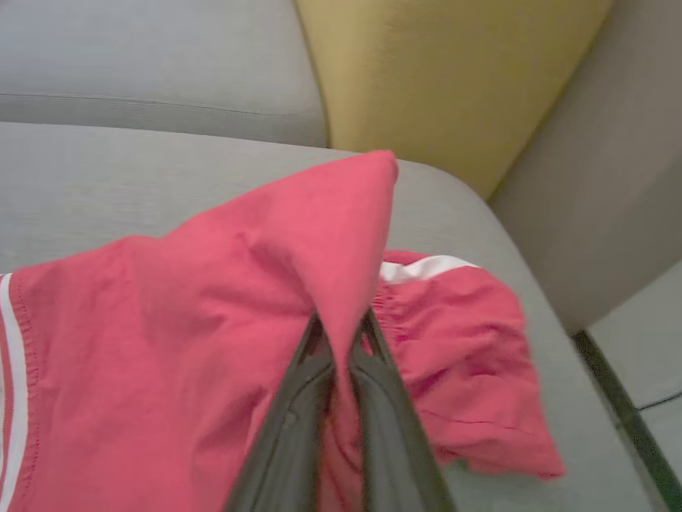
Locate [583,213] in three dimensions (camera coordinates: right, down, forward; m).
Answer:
(0.346, -0.060, 0.503)

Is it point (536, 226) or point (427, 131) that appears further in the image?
point (536, 226)

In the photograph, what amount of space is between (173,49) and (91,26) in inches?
5.29

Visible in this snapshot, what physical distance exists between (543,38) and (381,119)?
22.0 cm

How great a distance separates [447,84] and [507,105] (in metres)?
0.108

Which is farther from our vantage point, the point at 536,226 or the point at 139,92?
the point at 536,226

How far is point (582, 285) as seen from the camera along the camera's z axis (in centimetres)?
57.5

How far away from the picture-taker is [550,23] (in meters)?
0.441

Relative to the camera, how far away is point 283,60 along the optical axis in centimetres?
66.3

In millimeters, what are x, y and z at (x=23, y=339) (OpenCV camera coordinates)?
(-153, 40, 161)

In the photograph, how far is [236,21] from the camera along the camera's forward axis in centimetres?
71.6

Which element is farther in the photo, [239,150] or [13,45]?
[13,45]

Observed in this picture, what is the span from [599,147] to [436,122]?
220 mm

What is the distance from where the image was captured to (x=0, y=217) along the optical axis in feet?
0.834

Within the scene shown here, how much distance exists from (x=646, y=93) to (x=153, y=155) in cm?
56.6

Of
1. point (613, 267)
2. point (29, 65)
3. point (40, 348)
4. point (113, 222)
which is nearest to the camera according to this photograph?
point (40, 348)

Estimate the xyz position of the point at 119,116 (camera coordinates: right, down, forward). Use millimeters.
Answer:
(-298, -187, 478)

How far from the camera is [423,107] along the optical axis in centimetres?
48.5

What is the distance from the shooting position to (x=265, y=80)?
23.30 inches

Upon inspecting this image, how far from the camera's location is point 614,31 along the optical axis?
459 mm

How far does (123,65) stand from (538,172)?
25.54 inches

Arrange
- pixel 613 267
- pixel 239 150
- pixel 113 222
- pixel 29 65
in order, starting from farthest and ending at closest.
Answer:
1. pixel 613 267
2. pixel 29 65
3. pixel 239 150
4. pixel 113 222

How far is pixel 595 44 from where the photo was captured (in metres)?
0.484
